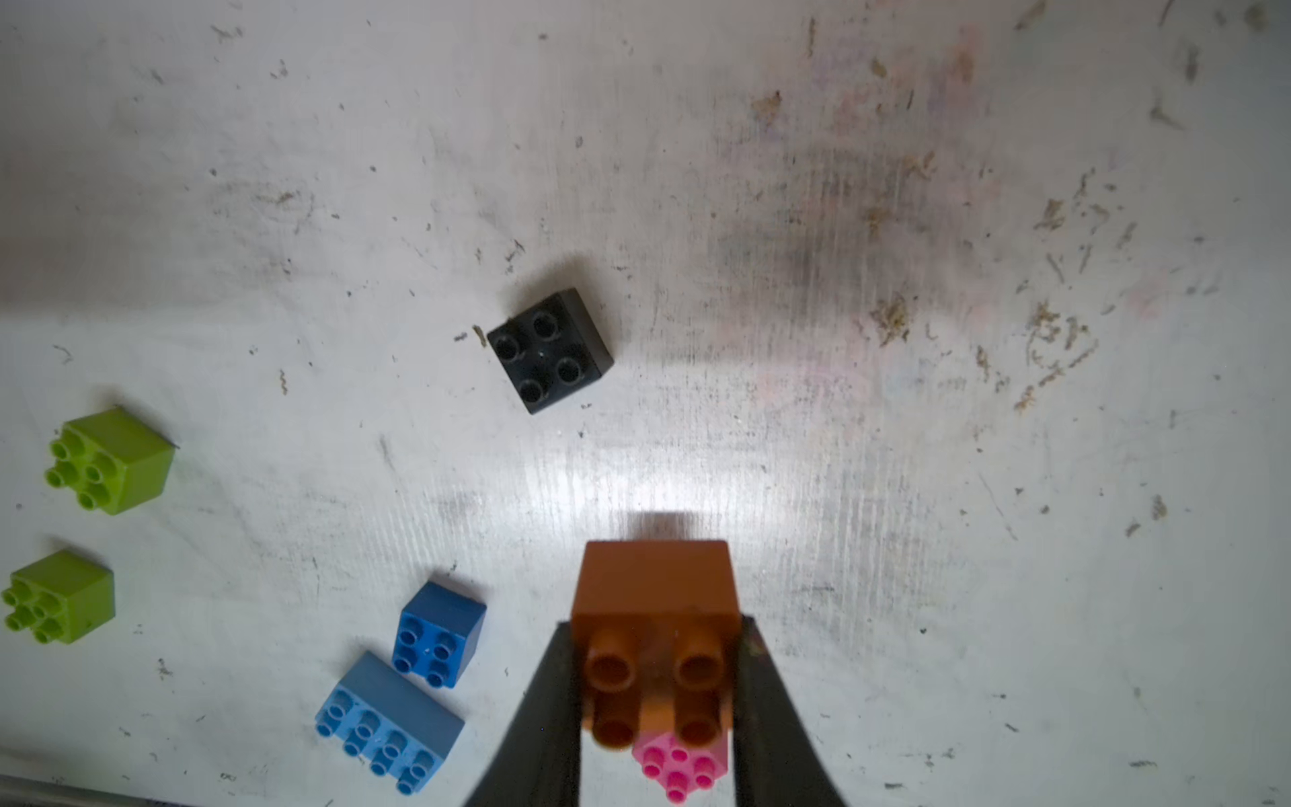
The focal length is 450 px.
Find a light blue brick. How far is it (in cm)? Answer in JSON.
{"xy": [392, 727], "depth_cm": 22.3}
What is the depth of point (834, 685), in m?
0.203
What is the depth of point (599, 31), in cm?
15.2
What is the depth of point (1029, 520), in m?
0.174
